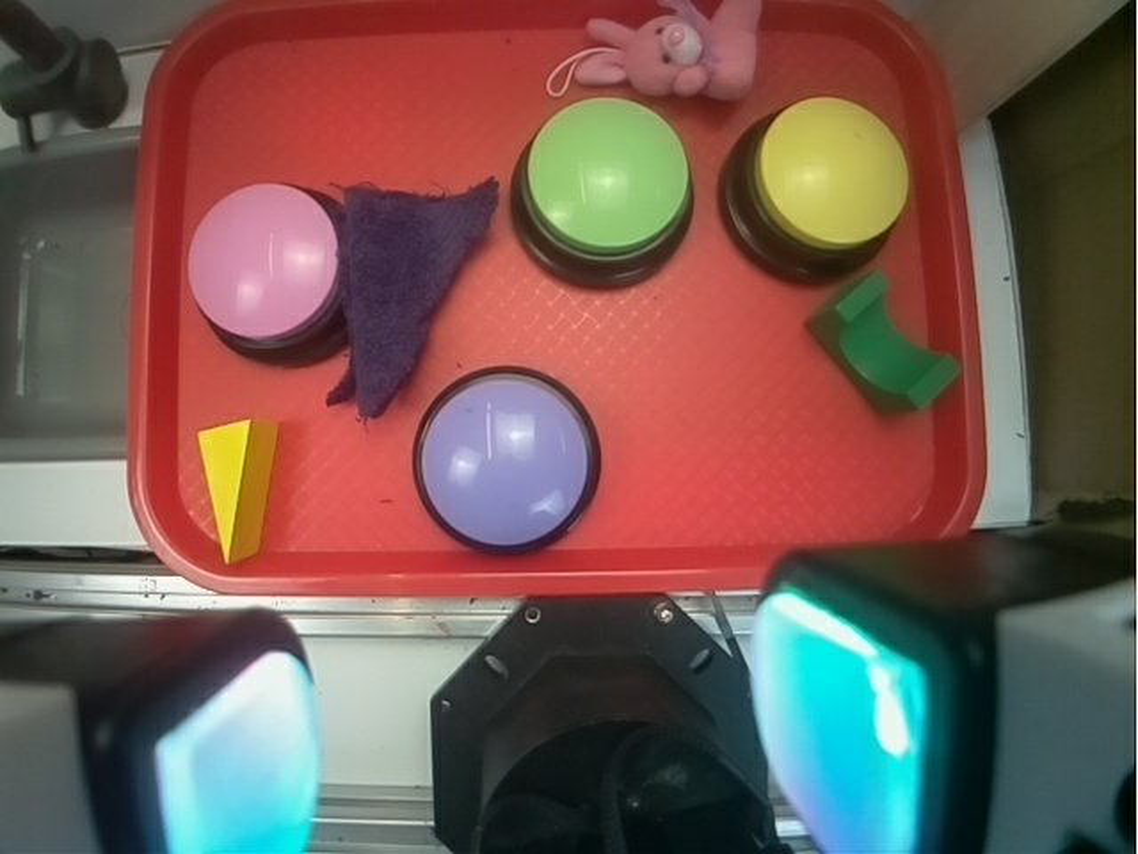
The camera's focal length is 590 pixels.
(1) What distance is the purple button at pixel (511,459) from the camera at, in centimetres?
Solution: about 24.7 cm
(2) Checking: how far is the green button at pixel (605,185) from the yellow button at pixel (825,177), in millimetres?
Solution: about 100 mm
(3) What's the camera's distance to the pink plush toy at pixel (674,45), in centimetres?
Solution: about 25.8 cm
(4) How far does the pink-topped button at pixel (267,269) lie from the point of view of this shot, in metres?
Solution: about 0.257 m
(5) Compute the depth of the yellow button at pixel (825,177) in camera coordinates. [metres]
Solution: about 0.254 m
